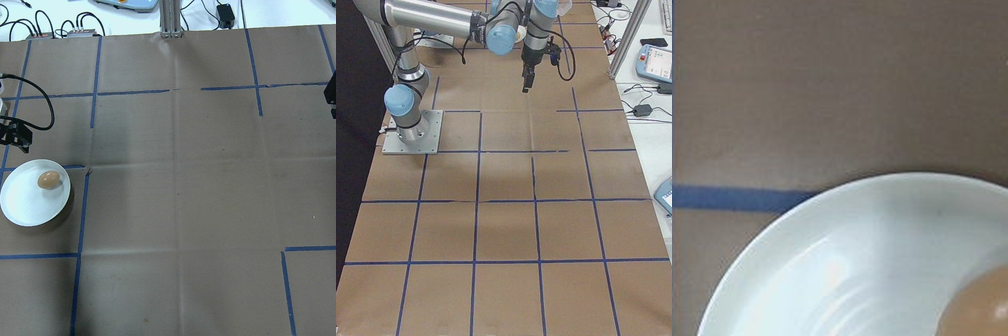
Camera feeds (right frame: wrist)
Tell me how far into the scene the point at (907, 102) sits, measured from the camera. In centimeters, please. 29.2 cm
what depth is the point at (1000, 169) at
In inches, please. 11.3 in
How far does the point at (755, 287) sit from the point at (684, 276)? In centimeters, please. 3.3 cm
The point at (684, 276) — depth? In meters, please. 0.307 m
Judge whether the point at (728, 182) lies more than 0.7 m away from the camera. no
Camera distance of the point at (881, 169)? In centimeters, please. 29.4 cm
